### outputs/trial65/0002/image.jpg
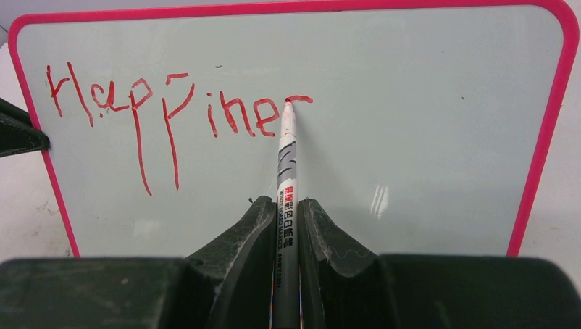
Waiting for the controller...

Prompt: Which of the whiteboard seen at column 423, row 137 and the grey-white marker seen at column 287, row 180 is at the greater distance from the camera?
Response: whiteboard

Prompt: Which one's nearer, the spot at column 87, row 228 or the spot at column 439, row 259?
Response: spot at column 439, row 259

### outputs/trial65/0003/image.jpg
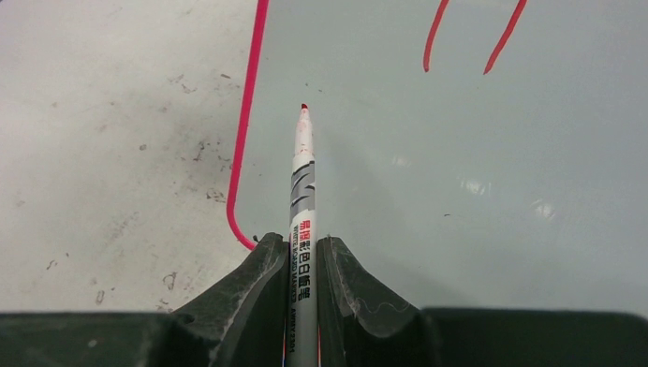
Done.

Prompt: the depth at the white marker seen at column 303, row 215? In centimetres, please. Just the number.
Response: 14.6

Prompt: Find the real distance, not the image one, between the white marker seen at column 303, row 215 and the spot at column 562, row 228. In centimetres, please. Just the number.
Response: 12.3

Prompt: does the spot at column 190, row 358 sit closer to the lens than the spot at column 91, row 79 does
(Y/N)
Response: Y.

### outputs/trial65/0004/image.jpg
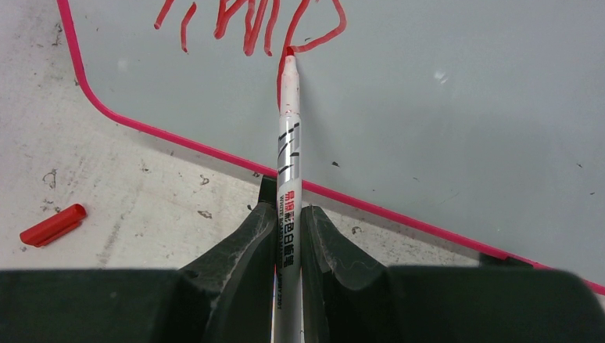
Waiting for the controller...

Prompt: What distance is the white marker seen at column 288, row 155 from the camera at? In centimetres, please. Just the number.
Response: 14.1

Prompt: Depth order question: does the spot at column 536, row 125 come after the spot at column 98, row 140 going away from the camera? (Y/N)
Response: N.

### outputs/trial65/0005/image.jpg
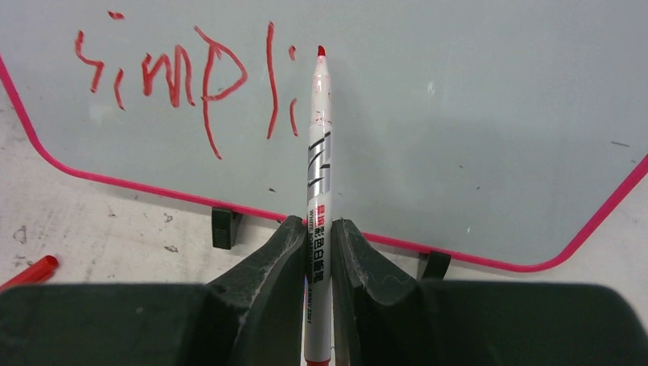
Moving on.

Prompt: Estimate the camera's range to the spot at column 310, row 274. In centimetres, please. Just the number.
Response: 13.0

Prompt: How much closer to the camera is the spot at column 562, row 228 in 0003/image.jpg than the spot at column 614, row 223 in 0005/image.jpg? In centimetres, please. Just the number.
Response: 5.7

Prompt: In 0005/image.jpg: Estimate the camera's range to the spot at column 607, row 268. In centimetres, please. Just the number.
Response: 23.7

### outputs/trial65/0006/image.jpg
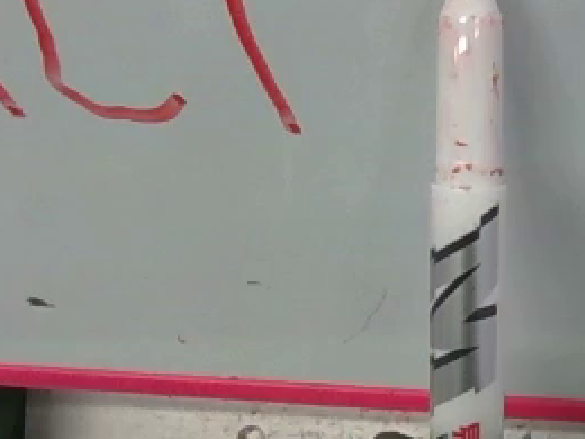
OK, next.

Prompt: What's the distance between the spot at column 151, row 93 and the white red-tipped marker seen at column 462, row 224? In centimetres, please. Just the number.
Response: 5.4

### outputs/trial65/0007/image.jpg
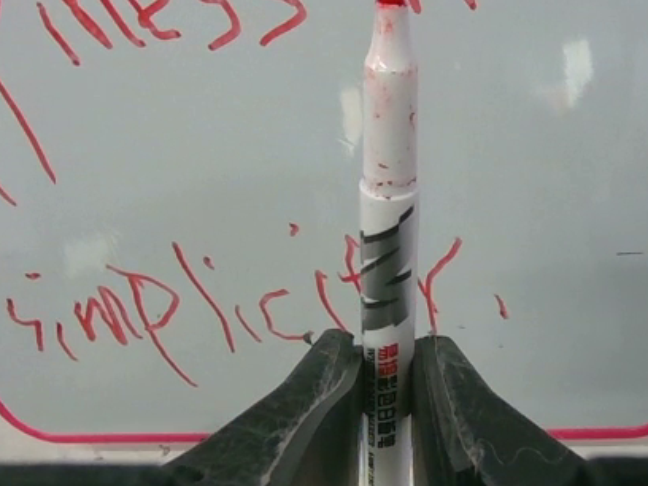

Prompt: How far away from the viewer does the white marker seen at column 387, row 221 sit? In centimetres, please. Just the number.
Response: 11.4

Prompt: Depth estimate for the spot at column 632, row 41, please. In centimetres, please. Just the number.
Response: 18.7

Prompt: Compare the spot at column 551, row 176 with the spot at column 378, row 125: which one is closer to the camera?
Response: spot at column 378, row 125

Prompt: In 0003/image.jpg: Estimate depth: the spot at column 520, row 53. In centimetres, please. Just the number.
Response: 17.2

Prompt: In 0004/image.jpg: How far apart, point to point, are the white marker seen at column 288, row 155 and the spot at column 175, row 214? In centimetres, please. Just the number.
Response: 12.7

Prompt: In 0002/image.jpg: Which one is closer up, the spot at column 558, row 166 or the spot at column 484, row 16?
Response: spot at column 484, row 16

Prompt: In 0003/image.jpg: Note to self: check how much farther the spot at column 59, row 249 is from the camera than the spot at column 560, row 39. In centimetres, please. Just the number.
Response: 17.7

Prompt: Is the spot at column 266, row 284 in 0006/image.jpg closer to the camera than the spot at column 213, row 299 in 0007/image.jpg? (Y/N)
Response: Y.

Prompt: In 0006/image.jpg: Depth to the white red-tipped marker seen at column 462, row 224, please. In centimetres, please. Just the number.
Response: 12.5

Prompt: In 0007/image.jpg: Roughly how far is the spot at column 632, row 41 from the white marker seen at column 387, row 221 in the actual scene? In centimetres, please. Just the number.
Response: 11.8

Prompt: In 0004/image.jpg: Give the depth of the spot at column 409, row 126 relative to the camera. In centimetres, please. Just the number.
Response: 16.0

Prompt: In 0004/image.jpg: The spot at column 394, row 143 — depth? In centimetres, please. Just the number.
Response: 16.7

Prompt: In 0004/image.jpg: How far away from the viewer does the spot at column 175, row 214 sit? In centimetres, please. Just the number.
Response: 23.2

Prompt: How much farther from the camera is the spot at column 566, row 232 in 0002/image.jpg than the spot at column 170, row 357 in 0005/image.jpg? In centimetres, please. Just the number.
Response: 28.1

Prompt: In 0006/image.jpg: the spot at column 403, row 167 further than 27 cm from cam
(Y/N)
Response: N.

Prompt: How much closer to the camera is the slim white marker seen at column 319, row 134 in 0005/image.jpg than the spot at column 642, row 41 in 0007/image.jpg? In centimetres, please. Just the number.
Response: 5.0

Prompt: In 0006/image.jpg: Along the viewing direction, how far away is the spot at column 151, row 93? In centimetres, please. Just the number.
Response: 15.4

